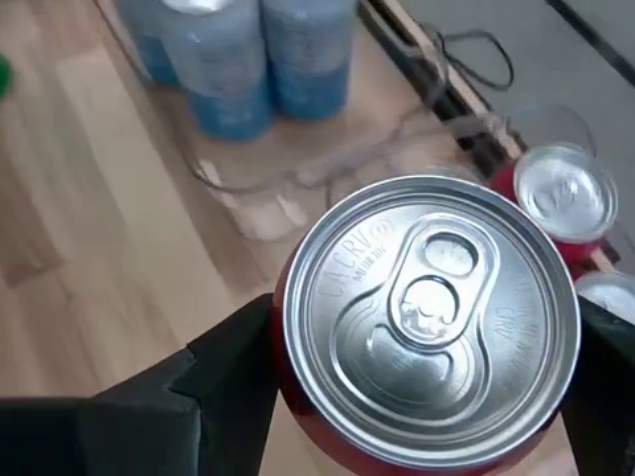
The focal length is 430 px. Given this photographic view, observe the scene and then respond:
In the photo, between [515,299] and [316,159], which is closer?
[515,299]

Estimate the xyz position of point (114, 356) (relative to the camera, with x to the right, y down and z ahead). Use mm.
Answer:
(-137, 80, 302)

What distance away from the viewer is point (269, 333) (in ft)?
0.30

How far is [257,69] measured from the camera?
30.4 cm

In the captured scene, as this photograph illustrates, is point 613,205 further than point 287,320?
Yes

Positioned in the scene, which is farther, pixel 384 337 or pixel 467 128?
pixel 467 128

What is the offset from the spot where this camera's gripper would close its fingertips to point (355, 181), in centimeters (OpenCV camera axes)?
(1.2, -6.5, 24.5)

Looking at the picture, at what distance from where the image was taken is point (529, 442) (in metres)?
0.07

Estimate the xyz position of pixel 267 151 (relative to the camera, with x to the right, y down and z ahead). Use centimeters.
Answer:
(-4.0, -7.2, 36.4)

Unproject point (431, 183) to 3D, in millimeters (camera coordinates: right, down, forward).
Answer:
(24, -12, 90)

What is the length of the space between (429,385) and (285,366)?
0.088 feet

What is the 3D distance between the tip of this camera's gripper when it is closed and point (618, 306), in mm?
142

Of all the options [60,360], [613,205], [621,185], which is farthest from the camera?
[621,185]

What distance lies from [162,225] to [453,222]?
29.1 centimetres

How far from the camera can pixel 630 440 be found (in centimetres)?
6.1

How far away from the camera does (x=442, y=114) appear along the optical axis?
37.5 centimetres

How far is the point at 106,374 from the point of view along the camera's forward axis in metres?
0.30

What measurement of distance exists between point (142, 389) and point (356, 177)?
30.5 cm

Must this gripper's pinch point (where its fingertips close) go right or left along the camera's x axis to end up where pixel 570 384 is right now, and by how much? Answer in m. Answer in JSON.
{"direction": "right", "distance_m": 0.027}

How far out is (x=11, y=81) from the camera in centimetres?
38.3

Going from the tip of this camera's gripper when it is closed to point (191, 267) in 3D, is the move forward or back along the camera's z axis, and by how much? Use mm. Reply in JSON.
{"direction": "forward", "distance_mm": 218}

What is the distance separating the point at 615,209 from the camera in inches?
7.96

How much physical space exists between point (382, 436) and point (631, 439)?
39mm

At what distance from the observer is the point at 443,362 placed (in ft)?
0.26

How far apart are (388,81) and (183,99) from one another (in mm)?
183

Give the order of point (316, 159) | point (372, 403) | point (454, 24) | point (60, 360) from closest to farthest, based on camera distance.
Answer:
point (372, 403) < point (60, 360) < point (316, 159) < point (454, 24)

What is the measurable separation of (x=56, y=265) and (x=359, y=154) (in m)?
0.24
